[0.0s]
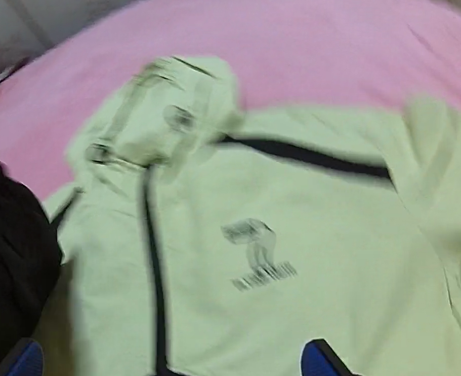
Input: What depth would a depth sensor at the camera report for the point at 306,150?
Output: ~312 mm.
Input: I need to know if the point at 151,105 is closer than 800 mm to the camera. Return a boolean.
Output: True
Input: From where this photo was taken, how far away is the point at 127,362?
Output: ~216 mm.
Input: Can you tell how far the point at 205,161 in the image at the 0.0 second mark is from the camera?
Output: ~333 mm.
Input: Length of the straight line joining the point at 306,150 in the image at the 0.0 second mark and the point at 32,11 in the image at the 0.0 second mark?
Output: ~2099 mm.
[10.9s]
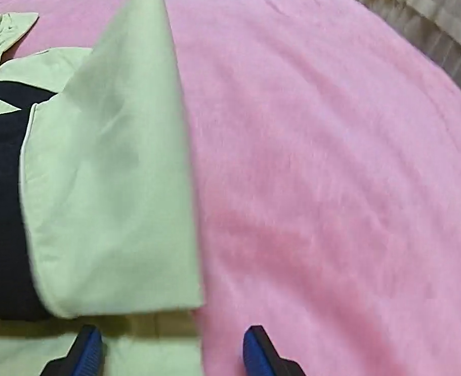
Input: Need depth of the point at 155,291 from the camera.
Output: ~113 mm.
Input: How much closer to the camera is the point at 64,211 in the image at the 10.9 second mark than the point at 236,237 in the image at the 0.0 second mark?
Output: 135 mm.
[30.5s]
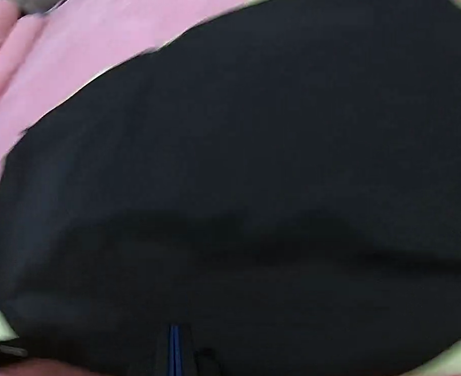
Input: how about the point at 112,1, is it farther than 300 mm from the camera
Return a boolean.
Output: True
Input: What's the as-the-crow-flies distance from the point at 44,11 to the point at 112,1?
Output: ~1629 mm.
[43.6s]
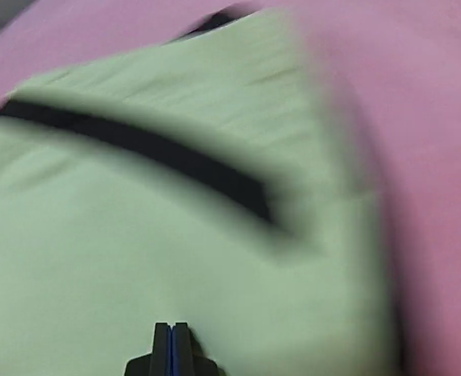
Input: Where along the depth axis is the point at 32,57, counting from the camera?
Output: ~456 mm.
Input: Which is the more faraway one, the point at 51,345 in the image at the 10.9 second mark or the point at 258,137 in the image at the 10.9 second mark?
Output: The point at 258,137 in the image at the 10.9 second mark.
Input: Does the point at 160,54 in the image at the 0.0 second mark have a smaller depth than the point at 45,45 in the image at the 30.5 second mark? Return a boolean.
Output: True
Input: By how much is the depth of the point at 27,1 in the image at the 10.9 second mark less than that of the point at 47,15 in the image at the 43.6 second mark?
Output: 159 mm.
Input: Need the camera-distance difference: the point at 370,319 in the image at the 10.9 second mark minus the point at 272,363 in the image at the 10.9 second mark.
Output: ~56 mm.
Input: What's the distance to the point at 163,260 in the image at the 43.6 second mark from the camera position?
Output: ~111 mm.
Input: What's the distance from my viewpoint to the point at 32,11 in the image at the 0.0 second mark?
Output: ~1487 mm.
